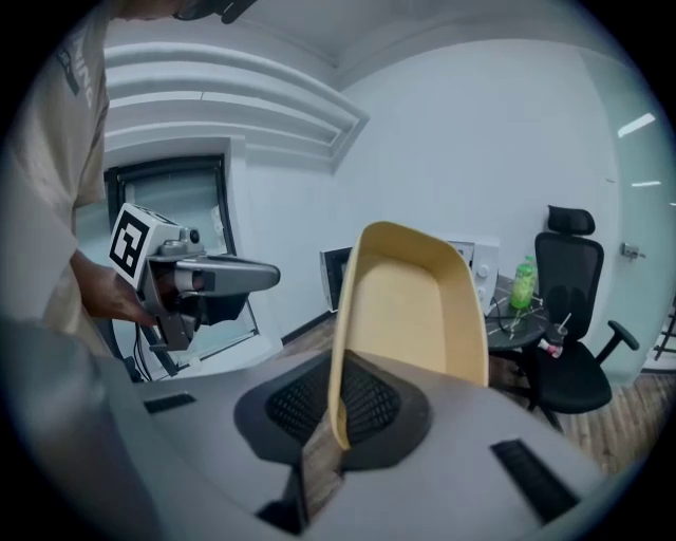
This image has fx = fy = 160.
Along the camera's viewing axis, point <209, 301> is 162 mm out.
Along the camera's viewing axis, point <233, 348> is 1215 mm out.
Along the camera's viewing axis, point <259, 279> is 158 mm out.
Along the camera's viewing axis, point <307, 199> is 1387 mm out.
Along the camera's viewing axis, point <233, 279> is 140 mm out.
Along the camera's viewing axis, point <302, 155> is 1289 mm out.
